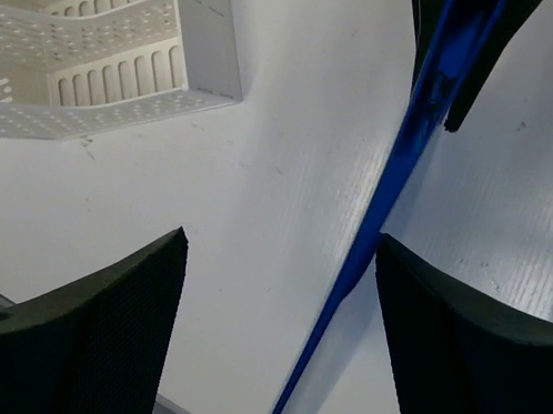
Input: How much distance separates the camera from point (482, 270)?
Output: Looks like 35.2 cm.
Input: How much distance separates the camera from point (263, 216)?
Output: Looks like 42.8 cm.
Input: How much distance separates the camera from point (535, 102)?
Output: Looks like 32.2 cm.
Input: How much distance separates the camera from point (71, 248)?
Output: Looks like 53.7 cm.
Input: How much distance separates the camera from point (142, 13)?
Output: Looks like 37.9 cm.
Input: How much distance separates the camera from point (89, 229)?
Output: Looks like 52.2 cm.
